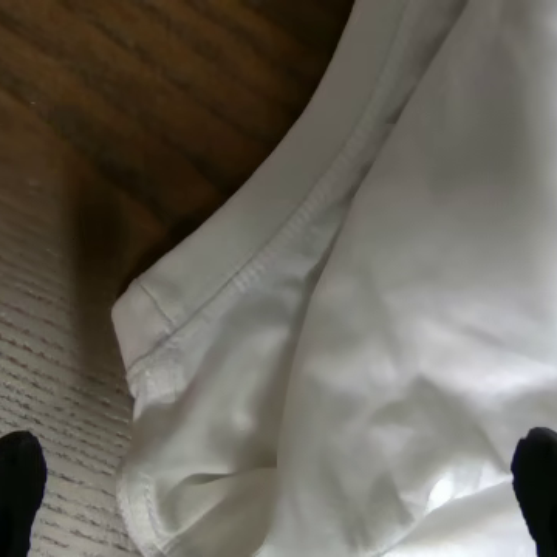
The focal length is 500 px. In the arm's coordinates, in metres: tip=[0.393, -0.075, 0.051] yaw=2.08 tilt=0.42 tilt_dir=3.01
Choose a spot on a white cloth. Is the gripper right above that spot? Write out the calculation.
White cloth: at (474, 273)
Going straight down, the gripper lands at: (227, 367)
Gap right in the picture ~ 0.079 m
Gap up in the picture ~ 0.027 m
Picture right, in the arm's axes = (cos(yaw), sin(yaw)) = (cos(2.08), sin(2.08)) = (-0.487, 0.873)
Picture up, in the arm's axes = (-sin(yaw), cos(yaw)) = (-0.873, -0.487)
Move = gap right * picture right + gap up * picture up = 0.079 * (-0.487, 0.873) + 0.027 * (-0.873, -0.487) = (-0.062, 0.056) m
Goal = tip + move = (0.393, -0.075) + (-0.062, 0.056) = (0.331, -0.019) m
Length of the move = sqrt((-0.062)**2 + 0.056**2) = 0.084 m
Lined up (within 0.02 m)? 0.084 >= 0.02, so no
